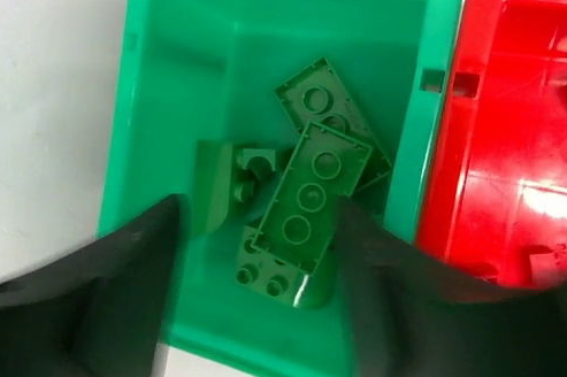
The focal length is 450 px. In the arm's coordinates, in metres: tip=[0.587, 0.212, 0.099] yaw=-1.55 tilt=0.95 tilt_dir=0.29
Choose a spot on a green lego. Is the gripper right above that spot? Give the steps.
Green lego: pixel (329, 160)
Going straight down, the gripper lands at: (305, 193)
Offset right in the picture ≈ 0.010 m
Offset up in the picture ≈ 0.014 m
Picture right, in the arm's axes = (cos(yaw), sin(yaw)) = (cos(-1.55), sin(-1.55)) = (0.021, -1.000)
Picture up, in the arm's axes = (-sin(yaw), cos(yaw)) = (1.000, 0.021)
Move = offset right * picture right + offset up * picture up = 0.010 * (0.021, -1.000) + 0.014 * (1.000, 0.021) = (0.014, -0.010) m
Goal = tip + move = (0.587, 0.212) + (0.014, -0.010) = (0.601, 0.202) m
Distance to move = sqrt(0.014^2 + (-0.010)^2) = 0.017 m
Lined up (within 0.02 m)? 0.017 < 0.02, so yes
